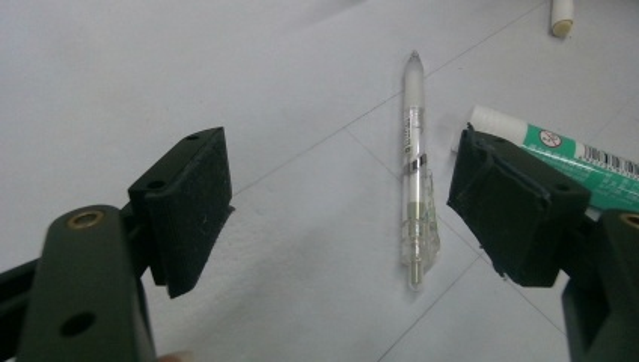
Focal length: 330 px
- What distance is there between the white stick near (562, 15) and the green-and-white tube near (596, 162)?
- ~14.4 cm.
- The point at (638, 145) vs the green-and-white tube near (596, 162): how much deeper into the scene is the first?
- ~3.8 cm.
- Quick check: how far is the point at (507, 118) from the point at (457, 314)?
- ~9.3 cm.
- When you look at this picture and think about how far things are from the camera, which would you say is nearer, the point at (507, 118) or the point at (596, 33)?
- The point at (507, 118).
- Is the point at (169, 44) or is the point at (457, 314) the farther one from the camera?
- The point at (169, 44).
